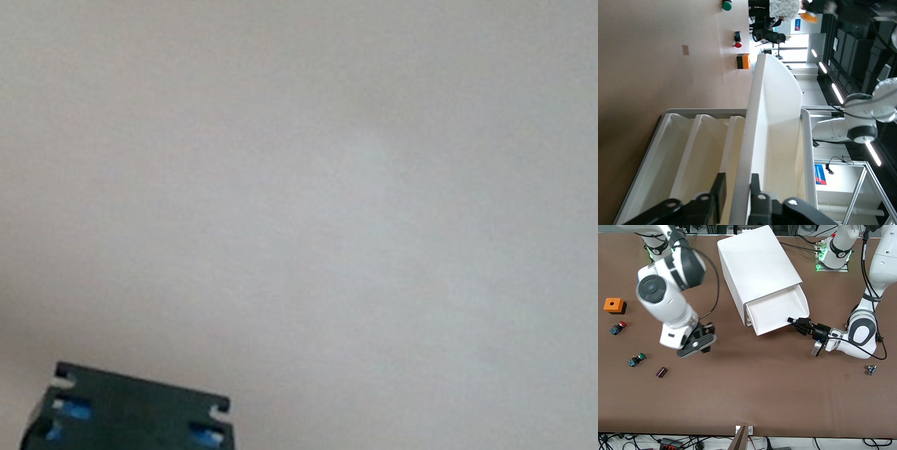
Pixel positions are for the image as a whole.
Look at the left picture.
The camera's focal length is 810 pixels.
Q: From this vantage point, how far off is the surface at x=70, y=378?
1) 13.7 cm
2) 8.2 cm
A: 1
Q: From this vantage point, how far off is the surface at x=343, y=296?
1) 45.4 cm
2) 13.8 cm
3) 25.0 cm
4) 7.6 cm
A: 1
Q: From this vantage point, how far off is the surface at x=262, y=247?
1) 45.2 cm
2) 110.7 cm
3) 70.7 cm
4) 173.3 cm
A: 1
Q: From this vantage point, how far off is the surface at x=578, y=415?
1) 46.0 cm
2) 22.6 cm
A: 1
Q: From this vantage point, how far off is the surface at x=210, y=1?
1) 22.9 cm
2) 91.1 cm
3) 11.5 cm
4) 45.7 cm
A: 4
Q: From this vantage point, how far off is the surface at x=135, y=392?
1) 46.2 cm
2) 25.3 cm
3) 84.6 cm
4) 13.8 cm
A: 4
